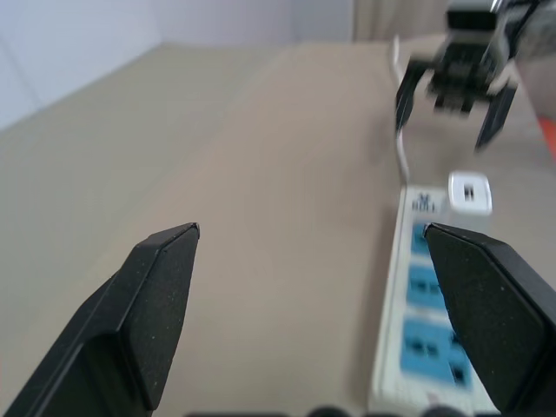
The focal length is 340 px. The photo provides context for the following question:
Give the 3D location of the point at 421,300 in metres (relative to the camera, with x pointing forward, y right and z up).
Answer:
(0.205, 0.086, -0.055)

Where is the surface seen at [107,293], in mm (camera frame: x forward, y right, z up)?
(65, -33, -16)

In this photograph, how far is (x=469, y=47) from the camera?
30.5 centimetres

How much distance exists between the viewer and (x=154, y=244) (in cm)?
7.8

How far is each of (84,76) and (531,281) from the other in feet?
2.663

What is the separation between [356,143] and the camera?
40.8 centimetres

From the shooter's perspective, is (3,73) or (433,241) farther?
(3,73)

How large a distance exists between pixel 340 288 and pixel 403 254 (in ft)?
0.176

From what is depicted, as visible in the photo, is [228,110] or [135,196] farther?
[228,110]

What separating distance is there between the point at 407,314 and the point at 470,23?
25.9 cm

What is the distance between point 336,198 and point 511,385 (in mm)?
275

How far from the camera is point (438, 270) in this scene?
9.5 centimetres

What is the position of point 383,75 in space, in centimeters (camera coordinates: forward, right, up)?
(57.0, 17.5, 22.4)

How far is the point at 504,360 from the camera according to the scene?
67 millimetres

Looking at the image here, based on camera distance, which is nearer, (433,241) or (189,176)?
(433,241)

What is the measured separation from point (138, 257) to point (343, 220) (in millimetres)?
254

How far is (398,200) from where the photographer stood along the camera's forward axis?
0.324 metres

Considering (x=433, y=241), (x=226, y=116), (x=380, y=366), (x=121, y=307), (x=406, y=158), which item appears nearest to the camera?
(x=121, y=307)

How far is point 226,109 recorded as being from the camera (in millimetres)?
538

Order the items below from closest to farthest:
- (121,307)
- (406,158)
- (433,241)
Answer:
(121,307), (433,241), (406,158)

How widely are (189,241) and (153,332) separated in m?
0.031

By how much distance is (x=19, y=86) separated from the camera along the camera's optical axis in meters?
0.574

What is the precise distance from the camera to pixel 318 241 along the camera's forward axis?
29.7 centimetres
